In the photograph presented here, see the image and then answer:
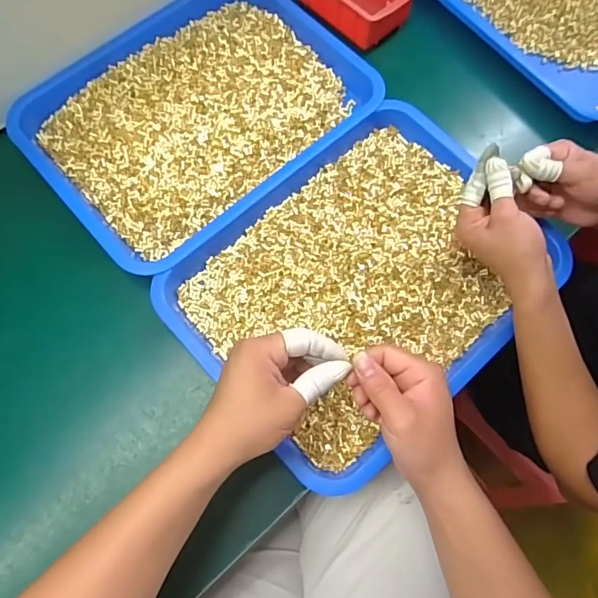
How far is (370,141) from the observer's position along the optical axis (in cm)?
58.2

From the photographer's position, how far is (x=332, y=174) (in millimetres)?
560

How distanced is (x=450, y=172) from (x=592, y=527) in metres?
1.09

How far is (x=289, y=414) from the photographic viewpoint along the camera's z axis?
1.172 feet

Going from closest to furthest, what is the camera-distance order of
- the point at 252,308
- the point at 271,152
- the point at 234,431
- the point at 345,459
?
the point at 234,431 → the point at 345,459 → the point at 252,308 → the point at 271,152

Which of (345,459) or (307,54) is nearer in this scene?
(345,459)

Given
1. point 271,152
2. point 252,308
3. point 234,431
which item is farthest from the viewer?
point 271,152

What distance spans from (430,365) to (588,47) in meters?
0.53

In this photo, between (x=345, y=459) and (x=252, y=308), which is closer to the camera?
(x=345, y=459)

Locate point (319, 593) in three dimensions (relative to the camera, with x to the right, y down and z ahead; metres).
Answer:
(0.021, 0.310, 0.492)

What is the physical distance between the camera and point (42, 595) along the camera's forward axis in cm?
30.9

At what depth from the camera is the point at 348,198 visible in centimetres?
55.2

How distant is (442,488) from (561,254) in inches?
11.88

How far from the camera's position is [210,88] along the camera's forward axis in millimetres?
587

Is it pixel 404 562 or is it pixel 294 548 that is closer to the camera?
pixel 404 562

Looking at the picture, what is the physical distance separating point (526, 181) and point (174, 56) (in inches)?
17.45

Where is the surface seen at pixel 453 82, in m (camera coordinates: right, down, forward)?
(0.241, -0.338, 0.742)

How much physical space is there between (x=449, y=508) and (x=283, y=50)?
0.56 meters

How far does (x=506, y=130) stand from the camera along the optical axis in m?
0.71

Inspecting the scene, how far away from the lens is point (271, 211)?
0.55m

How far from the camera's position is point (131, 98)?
586 mm

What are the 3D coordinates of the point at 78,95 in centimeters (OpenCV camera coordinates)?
(-27.4, -25.2, 58.5)

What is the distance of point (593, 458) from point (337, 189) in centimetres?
37.0
